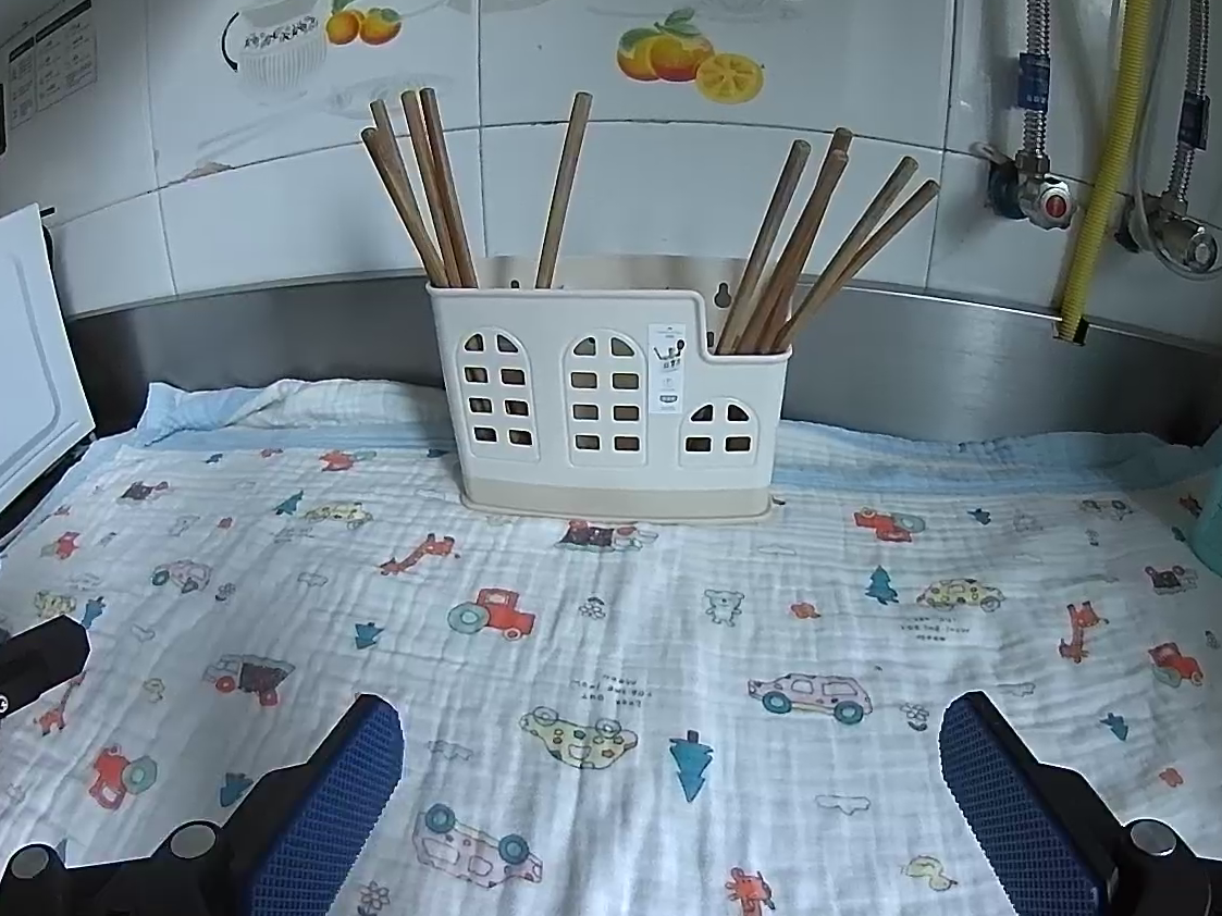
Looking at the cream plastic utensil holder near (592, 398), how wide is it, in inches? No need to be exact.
7 in
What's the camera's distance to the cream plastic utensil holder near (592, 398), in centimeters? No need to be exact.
35 cm
